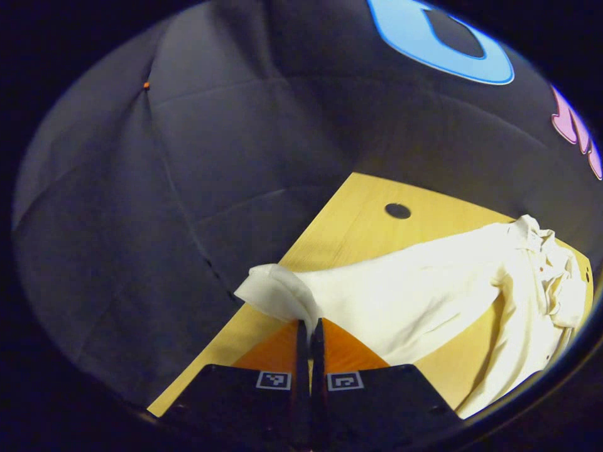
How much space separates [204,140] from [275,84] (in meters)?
0.212

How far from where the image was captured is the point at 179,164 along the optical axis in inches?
14.41

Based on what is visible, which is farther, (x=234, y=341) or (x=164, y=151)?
(x=164, y=151)

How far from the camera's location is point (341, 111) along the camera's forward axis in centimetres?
35.5

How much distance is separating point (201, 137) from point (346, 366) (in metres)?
0.479

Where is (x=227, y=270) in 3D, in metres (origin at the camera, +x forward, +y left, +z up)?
(0.561, 0.223, -0.149)

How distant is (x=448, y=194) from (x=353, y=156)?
0.255m

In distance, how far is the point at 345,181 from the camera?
467 mm

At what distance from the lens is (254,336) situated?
193 millimetres

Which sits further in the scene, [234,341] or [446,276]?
[446,276]

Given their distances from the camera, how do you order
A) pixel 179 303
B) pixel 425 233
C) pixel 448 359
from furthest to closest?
1. pixel 179 303
2. pixel 425 233
3. pixel 448 359

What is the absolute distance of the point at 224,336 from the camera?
192 mm

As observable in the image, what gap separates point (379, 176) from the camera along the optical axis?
1.475 ft

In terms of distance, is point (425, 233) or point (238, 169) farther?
point (238, 169)

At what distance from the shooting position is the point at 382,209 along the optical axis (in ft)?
1.228

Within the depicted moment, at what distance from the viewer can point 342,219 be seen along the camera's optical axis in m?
0.361

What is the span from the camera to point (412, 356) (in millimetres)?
145

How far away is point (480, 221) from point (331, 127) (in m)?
0.420

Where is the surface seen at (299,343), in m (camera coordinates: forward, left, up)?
(0.097, 0.002, -0.076)

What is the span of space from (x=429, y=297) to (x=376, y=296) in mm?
75

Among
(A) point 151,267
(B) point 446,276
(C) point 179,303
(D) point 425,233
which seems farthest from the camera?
(C) point 179,303

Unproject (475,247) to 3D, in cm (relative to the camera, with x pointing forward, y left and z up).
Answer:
(25.9, -31.4, -4.2)

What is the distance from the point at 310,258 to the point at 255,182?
12.30 inches
